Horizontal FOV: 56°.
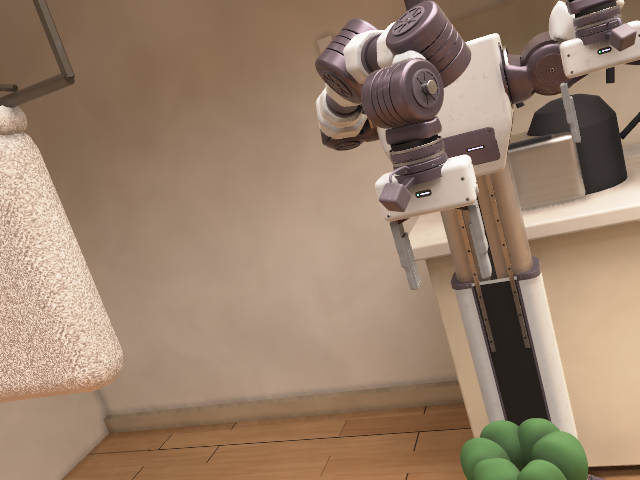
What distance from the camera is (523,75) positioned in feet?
3.570

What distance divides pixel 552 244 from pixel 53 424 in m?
2.606

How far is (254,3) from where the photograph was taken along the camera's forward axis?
239.6 cm

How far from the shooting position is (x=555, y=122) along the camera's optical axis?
5.858 feet

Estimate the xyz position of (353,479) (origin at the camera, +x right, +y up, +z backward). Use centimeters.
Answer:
(13.1, -93.9, -235.4)

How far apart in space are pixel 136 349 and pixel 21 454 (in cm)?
71.0

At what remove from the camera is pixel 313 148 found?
251.4cm

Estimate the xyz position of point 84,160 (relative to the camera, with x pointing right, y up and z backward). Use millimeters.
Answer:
(-1138, 384, -2902)

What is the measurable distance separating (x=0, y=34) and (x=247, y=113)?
4.246 ft

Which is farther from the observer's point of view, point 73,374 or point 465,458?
point 73,374

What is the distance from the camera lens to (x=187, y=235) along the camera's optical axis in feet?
9.362

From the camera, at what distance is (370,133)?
122.3cm

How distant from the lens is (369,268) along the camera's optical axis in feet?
8.562

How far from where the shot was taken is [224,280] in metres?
2.870

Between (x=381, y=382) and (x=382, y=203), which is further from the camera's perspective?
(x=381, y=382)

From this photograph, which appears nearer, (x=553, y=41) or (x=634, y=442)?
(x=553, y=41)

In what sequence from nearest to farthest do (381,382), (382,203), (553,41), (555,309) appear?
(382,203) → (553,41) → (555,309) → (381,382)

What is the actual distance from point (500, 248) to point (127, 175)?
2000 millimetres

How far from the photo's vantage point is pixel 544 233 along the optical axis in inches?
66.42

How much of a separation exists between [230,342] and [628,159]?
75.89 inches

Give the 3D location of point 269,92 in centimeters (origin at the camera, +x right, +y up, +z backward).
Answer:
(-21.0, 61.3, -249.6)

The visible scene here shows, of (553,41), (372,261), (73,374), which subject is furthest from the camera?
(372,261)

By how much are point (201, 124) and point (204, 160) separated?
0.160 m
